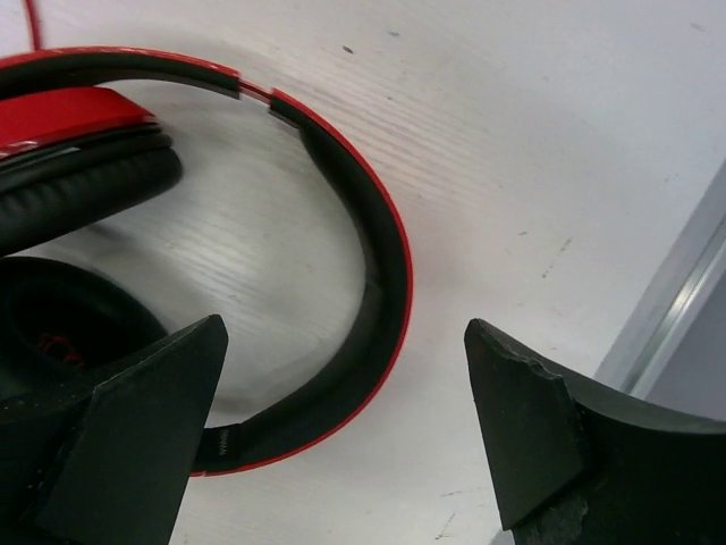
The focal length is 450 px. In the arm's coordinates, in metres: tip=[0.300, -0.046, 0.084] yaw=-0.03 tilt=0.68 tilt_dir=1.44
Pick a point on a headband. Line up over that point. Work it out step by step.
Headband: at (380, 285)
Where the gripper would land: (338, 281)
Offset right in the image: about 0.020 m
Offset up in the image: about 0.001 m
Image right, in the arm's axes = (cos(yaw), sin(yaw)) = (cos(-0.03), sin(-0.03)) = (1.000, -0.030)
Image up, in the arm's axes = (-sin(yaw), cos(yaw)) = (0.030, 1.000)
Move = offset right * image right + offset up * image up = 0.020 * (1.000, -0.030) + 0.001 * (0.030, 1.000) = (0.020, 0.000) m
New position = tip + move = (0.300, -0.046) + (0.020, 0.000) = (0.320, -0.046) m
Length of the move = sqrt(0.020^2 + 0.000^2) = 0.02000 m
Lined up to begin with (within 0.02 m)? 0.02000 >= 0.02, so no
